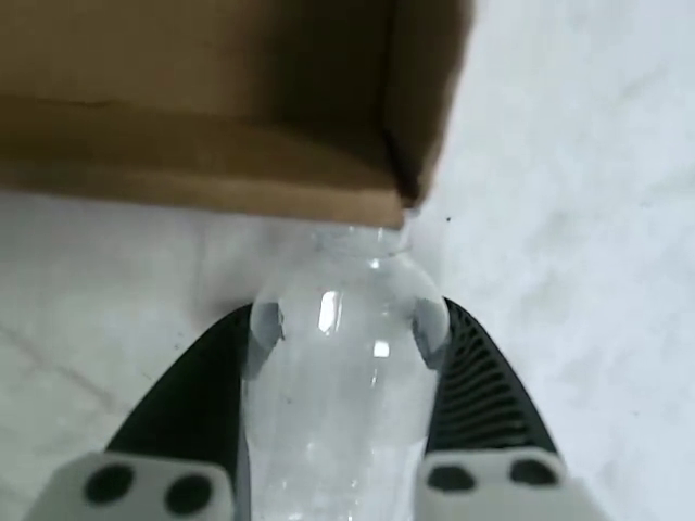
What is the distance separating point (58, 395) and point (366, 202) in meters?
0.119

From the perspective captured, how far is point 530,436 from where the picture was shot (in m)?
0.086

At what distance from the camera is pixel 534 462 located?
0.078m

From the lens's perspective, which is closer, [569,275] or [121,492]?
[121,492]

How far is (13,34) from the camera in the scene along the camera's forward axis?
105 mm

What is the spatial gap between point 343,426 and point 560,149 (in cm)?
9.0

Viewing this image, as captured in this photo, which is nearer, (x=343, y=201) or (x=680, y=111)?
(x=343, y=201)

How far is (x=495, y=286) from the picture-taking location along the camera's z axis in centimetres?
12.5

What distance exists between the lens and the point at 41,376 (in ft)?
0.438

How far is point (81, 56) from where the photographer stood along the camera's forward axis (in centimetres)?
10.6

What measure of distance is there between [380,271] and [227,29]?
0.064 metres

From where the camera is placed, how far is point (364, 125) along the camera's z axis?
0.354ft

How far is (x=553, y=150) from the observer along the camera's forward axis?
4.49 inches

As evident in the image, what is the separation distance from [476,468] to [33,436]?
5.09 inches

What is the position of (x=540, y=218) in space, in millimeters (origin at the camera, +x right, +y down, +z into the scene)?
(44, -10, 119)

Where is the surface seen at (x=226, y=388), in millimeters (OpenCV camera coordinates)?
(-26, 25, 98)

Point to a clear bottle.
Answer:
[342,370]
